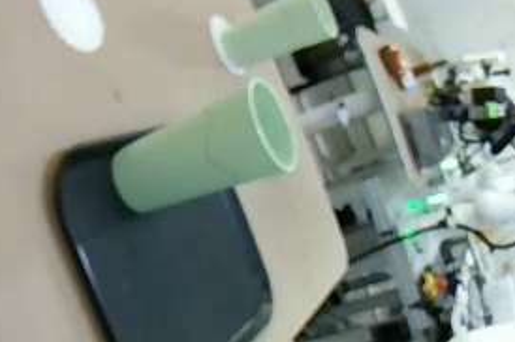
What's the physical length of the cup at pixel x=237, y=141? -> about 17.1 centimeters
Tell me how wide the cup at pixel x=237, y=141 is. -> about 6.9 centimeters
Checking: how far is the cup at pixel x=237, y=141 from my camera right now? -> about 56.3 centimeters
